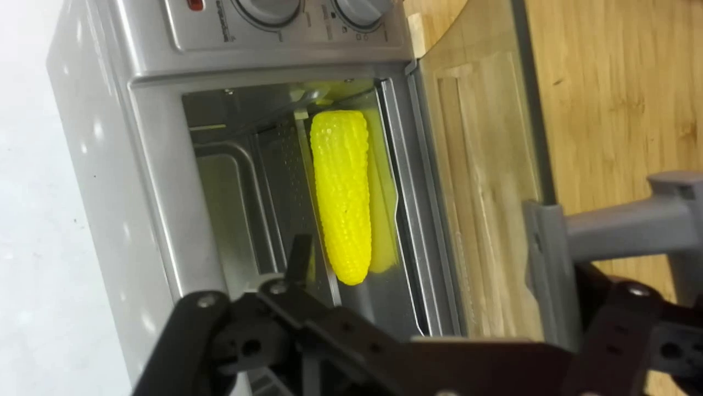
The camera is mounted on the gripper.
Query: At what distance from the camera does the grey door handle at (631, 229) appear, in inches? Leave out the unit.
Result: 4.8
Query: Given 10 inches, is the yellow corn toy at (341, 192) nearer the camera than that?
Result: no
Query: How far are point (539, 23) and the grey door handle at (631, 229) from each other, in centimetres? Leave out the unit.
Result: 21.5
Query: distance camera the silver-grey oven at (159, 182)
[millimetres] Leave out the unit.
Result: 210
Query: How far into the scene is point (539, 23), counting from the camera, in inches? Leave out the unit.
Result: 11.2
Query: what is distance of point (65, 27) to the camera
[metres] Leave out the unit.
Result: 0.273
